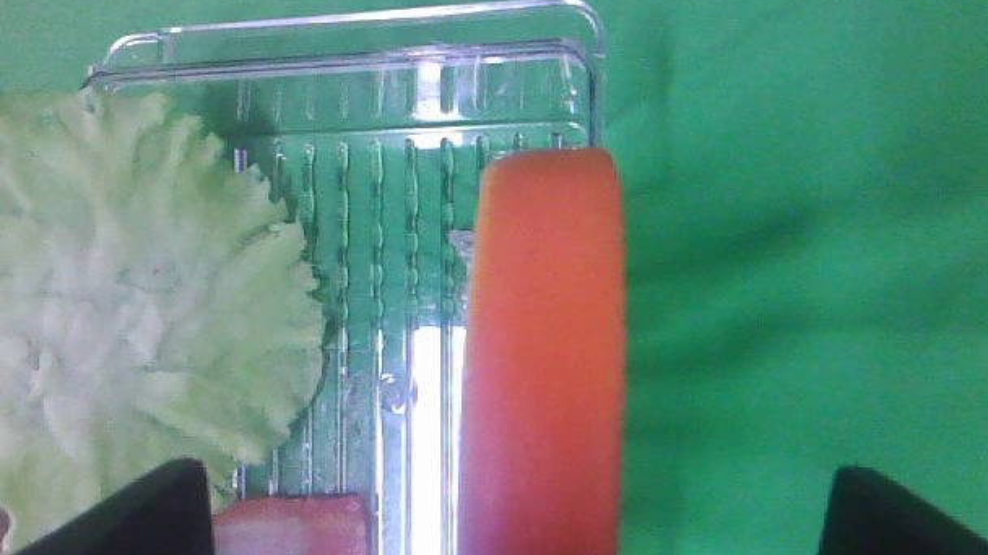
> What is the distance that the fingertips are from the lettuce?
14 centimetres
